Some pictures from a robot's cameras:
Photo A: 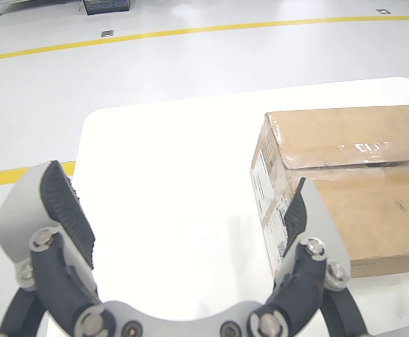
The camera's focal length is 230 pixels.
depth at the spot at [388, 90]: 70.1cm
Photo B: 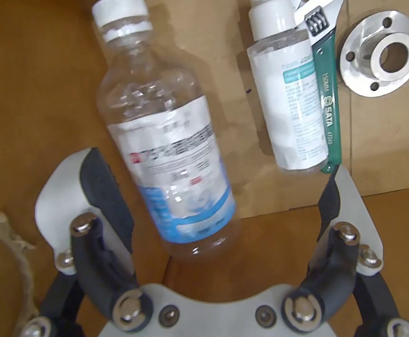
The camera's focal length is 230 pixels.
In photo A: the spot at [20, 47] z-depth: 195.3cm
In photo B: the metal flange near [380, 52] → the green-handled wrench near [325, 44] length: 3.9cm
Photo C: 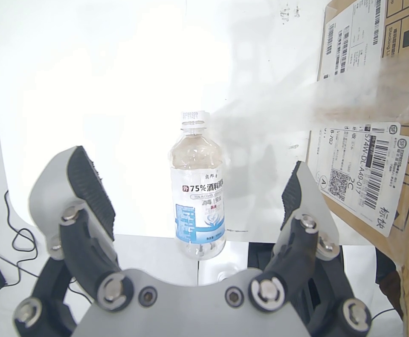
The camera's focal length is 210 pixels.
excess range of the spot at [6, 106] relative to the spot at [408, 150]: 12.1cm
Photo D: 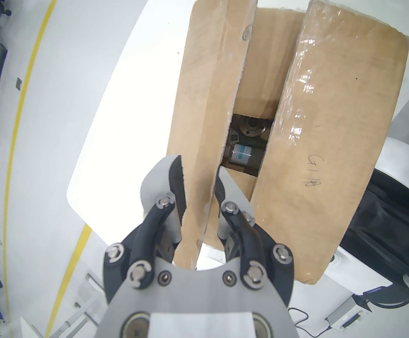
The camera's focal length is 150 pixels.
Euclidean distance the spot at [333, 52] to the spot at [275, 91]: 6.5cm
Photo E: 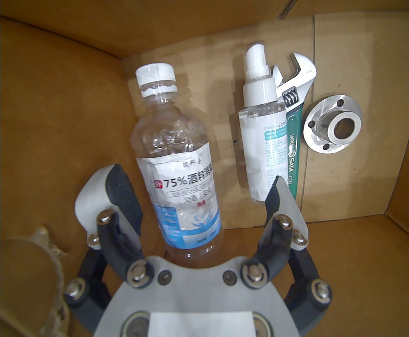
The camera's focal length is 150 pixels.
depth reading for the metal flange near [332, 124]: 14.5cm
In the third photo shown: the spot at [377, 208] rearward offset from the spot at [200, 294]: 10.5cm
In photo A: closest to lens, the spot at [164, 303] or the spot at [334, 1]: the spot at [164, 303]
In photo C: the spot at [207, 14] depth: 23.4cm
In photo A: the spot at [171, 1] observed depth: 254.3cm
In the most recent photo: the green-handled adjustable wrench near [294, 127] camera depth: 16.0cm
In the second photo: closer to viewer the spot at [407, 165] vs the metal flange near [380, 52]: the metal flange near [380, 52]
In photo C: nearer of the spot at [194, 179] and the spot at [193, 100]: the spot at [194, 179]
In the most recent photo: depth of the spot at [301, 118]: 16.5cm
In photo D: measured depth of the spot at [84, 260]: 149.6cm
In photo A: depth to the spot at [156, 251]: 41.2cm
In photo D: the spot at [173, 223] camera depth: 8.8cm
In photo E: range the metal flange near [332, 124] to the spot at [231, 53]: 12.3cm
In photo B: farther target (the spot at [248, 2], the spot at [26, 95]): the spot at [248, 2]
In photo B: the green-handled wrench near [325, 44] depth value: 15.4cm
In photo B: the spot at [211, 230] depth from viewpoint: 17.5cm
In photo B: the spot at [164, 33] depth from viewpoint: 16.7cm
